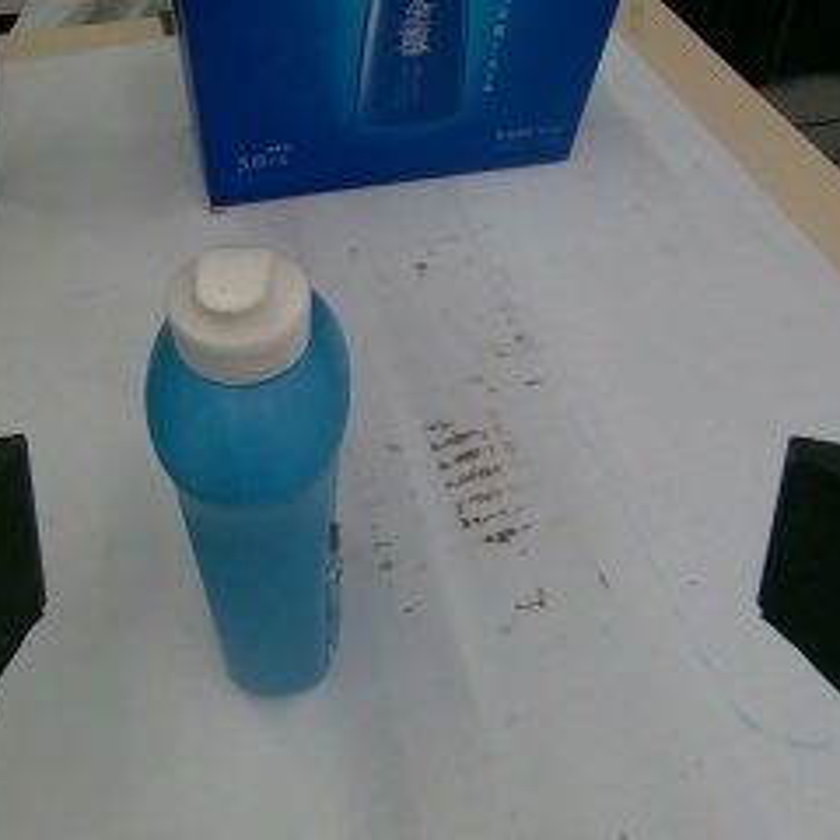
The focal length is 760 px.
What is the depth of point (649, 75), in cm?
57.9
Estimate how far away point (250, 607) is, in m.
0.231
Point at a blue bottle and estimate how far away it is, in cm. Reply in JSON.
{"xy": [250, 365], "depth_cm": 16.7}
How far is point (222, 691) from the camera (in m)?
0.301
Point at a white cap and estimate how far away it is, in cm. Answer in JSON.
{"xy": [239, 295], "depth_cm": 15.7}
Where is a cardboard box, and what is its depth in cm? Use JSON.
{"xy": [362, 92], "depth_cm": 43.6}
